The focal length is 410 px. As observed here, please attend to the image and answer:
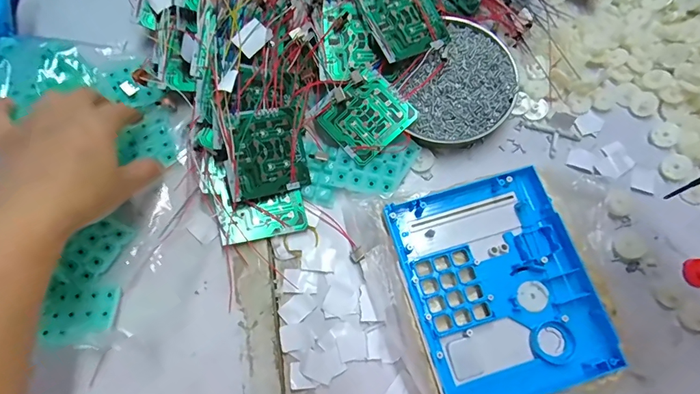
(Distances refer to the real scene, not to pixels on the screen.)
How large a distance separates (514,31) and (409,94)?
0.131 m

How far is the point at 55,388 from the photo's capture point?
0.315m

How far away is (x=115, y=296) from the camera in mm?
334

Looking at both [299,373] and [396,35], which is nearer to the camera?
[299,373]

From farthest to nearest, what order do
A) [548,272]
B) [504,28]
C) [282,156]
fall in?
[504,28] > [282,156] > [548,272]

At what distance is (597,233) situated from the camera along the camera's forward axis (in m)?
0.352

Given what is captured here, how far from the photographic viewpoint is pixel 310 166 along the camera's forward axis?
0.379m

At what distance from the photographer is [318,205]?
37.3cm

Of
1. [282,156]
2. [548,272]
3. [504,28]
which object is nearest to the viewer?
[548,272]

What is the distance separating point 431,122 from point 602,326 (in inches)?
8.46

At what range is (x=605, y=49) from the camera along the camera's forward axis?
413mm

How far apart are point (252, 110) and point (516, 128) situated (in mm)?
250

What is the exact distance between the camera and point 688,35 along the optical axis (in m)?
0.409

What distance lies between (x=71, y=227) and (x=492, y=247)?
300 millimetres

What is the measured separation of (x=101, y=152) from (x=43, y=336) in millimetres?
158

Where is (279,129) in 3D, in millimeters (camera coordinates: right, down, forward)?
(-62, -59, 359)

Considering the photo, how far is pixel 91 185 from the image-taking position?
26.8 centimetres

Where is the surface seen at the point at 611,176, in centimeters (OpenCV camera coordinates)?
(24.0, -1.9, 37.5)

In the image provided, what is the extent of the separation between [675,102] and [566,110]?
0.099 m

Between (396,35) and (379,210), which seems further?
(396,35)

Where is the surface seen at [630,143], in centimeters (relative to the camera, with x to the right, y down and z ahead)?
(27.0, -5.1, 39.2)

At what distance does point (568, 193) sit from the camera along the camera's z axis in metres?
0.360
